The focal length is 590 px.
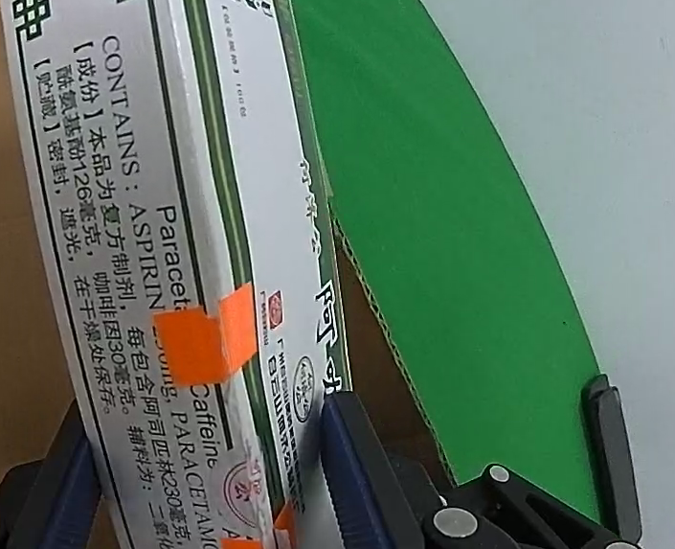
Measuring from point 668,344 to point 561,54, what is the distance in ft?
1.003

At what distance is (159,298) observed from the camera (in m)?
0.086

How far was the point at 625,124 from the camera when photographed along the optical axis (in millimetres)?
508

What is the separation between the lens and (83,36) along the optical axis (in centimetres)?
7.9

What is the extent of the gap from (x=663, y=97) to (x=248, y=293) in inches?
21.00

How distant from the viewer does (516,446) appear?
389mm

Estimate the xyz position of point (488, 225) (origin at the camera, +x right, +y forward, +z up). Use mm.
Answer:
(124, 468, 38)

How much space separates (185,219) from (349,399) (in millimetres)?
56

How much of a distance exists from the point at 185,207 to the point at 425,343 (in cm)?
27.2

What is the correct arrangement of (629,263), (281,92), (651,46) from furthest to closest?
1. (629,263)
2. (651,46)
3. (281,92)

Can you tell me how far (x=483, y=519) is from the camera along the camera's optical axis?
8.1 cm

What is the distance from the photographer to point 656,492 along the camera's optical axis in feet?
1.913

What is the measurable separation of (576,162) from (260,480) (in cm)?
53.9

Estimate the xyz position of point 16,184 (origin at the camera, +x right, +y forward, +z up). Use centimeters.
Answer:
(-10.8, 17.7, 3.1)

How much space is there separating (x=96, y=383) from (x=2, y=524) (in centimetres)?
3.0

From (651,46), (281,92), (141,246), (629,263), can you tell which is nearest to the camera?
(141,246)

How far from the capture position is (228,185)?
87mm

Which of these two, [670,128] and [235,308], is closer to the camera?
[235,308]

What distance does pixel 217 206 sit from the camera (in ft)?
0.272

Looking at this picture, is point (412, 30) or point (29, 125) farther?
point (412, 30)

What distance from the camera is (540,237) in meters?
0.557

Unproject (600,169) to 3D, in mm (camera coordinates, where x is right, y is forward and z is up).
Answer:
(264, 535, 99)
